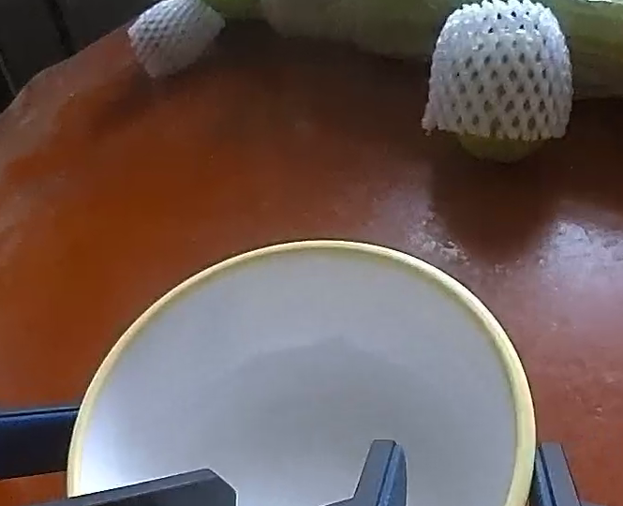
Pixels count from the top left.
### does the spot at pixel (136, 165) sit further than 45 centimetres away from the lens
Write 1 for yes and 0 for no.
0

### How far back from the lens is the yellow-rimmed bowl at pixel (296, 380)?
16.1 centimetres

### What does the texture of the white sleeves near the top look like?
An open mesh net

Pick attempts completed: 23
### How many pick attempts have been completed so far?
23 pick attempts

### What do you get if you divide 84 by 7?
Dividing 84 by 7 gives 12.

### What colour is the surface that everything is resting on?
Reddish brown

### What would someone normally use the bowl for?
A bowl is normally used for holding or serving food.

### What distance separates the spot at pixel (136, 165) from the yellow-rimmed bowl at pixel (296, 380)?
20.2 centimetres

